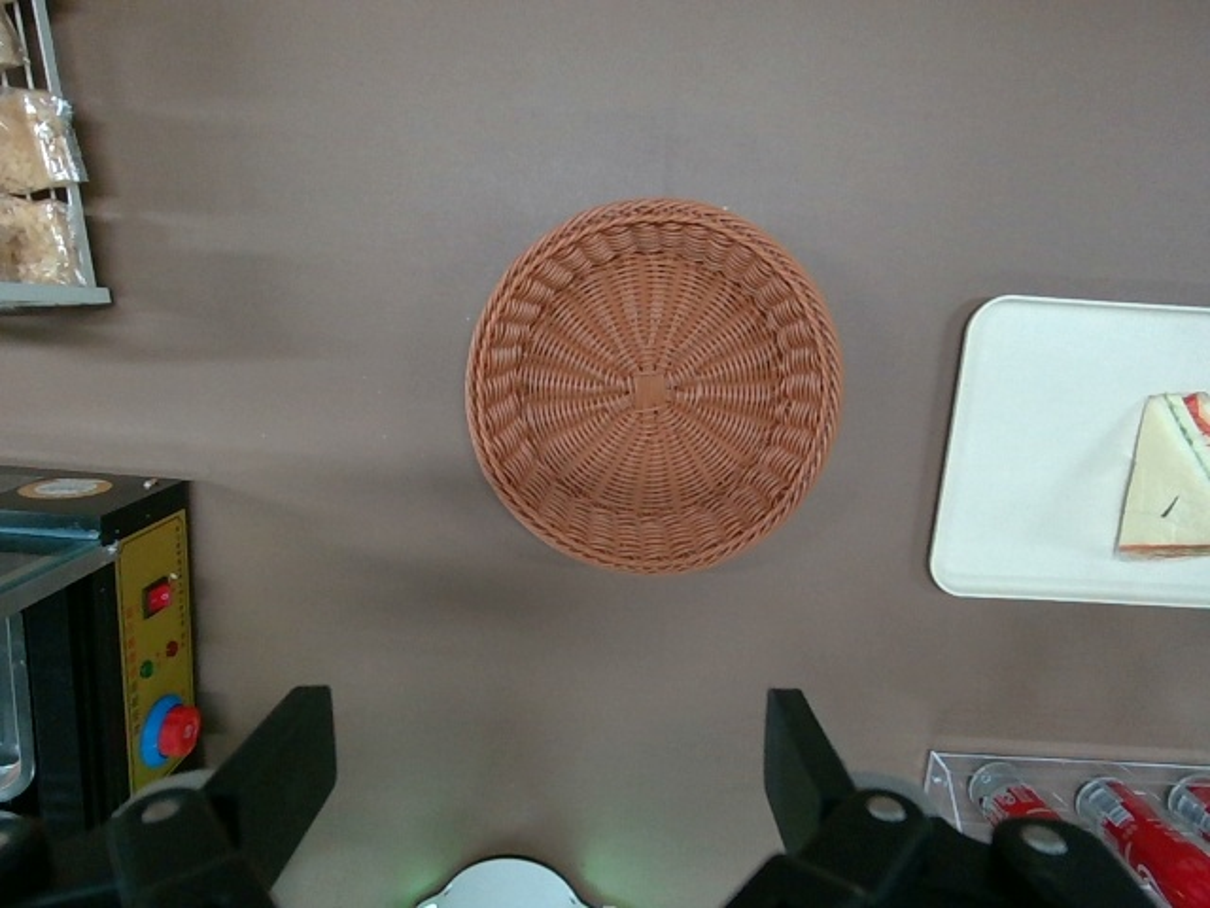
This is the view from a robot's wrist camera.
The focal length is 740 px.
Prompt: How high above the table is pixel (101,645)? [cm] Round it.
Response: 12

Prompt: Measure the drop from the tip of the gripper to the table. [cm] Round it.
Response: 48

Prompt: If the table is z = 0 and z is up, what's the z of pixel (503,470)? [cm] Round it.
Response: 5

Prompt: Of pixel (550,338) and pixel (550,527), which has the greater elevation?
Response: pixel (550,527)

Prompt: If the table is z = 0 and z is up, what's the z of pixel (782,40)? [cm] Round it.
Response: 0

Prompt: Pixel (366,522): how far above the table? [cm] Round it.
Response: 0

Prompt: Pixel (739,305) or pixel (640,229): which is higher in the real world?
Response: pixel (640,229)

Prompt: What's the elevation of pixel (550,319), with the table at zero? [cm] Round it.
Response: 2

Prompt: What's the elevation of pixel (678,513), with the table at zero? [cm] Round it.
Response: 2

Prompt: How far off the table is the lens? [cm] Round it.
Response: 63

